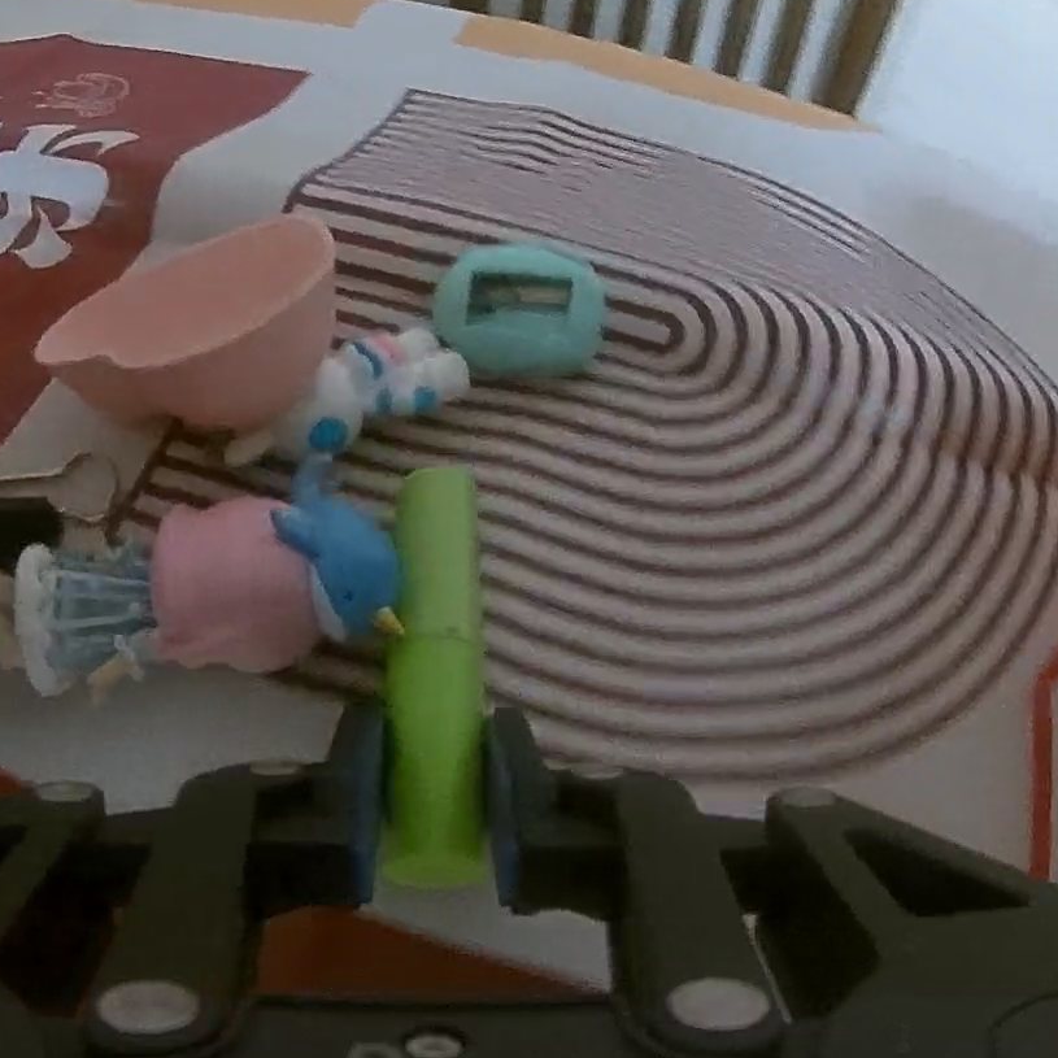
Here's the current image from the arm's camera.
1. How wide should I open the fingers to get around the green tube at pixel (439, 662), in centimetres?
Roughly 1.5 centimetres.
